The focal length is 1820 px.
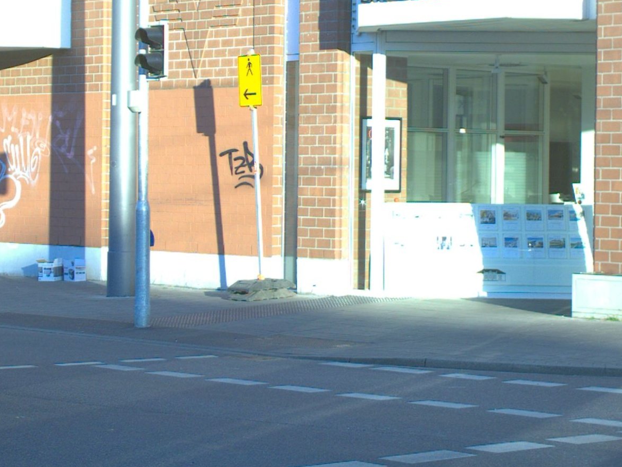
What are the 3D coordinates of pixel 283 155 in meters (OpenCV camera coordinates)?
(-0.35, -0.98, 23.08)

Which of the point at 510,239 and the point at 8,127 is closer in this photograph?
the point at 510,239

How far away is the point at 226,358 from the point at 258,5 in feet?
26.5

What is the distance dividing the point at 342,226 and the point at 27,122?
635 centimetres

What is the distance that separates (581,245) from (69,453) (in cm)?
1321

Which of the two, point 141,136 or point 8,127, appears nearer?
point 141,136

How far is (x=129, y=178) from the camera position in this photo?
75.0ft

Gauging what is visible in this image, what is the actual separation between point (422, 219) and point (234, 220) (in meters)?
2.69

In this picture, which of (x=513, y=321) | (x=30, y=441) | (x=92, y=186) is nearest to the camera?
(x=30, y=441)

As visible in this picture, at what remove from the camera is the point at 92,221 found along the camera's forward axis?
2564 cm

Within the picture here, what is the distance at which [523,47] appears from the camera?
22006 millimetres

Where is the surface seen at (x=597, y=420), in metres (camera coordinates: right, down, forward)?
(1.88, 1.22, 12.06)

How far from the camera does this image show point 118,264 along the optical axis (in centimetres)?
2530

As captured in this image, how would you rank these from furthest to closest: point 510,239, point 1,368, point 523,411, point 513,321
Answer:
point 510,239, point 513,321, point 1,368, point 523,411

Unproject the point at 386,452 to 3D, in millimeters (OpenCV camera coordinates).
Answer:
(419, 1219, 10237)

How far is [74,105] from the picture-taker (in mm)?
25827

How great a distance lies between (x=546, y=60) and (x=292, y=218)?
4.05 m

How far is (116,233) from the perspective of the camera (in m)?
25.3

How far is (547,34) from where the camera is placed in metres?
22.0

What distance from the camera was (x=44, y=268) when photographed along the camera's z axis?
2641 cm

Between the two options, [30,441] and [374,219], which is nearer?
[30,441]

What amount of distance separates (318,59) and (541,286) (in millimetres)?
3871

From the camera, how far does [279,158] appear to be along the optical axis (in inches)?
909
